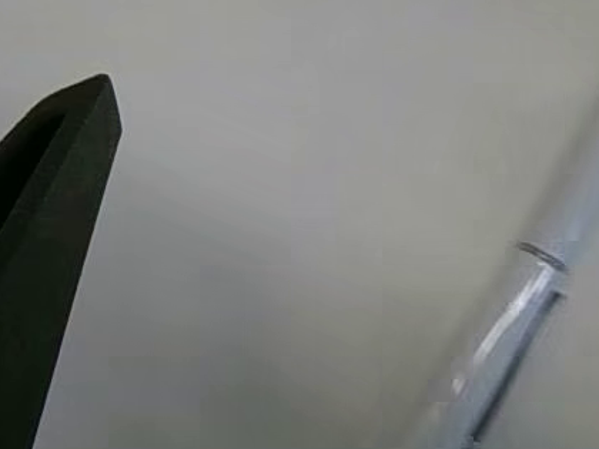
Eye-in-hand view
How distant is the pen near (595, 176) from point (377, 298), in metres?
0.06

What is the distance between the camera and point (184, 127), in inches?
8

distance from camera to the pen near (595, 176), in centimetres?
20

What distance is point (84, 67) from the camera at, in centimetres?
22

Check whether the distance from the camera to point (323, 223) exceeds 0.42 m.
no

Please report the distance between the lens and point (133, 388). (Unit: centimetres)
21

